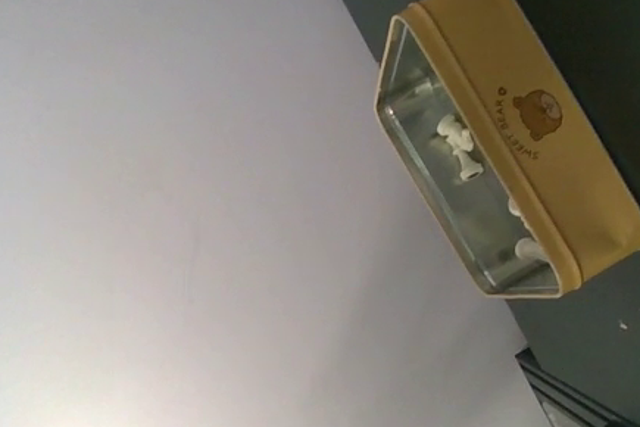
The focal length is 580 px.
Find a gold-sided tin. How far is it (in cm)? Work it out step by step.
Location: (527, 158)
Opposite edges: (413, 1), (582, 286)
Apparent span = sqrt((582 - 413)^2 + (286 - 1)^2) = 331 px
True span ≈ 17.6 cm
Distance from the camera = focal length * true span / apparent span = 580 * 17.6 / 331 = 30.8 cm
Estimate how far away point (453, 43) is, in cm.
30.4
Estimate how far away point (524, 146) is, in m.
0.303
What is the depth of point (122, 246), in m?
0.678
